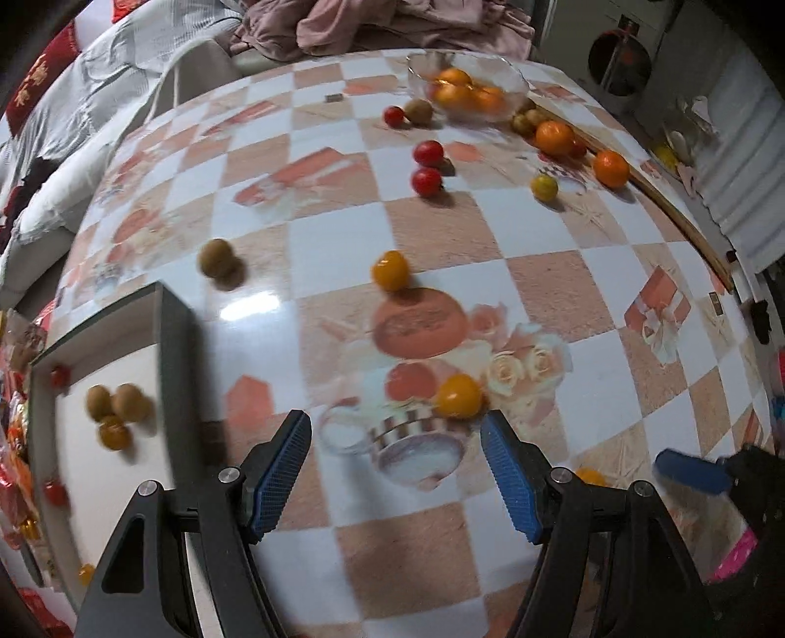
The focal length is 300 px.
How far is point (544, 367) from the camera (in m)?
0.157
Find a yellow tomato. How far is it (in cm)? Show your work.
Location: (458, 395)
Edges: (444, 419), (475, 381)
Span in the image = √((475 - 444)² + (419 - 381)²) = 49 px
True span ≈ 2.3 cm
Depth = focal length × true span / span in the image = 300 × 2.3 / 49 = 14.1 cm
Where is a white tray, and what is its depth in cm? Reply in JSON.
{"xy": [174, 354], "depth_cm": 13.8}
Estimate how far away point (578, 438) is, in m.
0.142
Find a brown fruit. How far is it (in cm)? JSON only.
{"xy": [215, 258], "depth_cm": 16.2}
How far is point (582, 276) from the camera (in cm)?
17.8
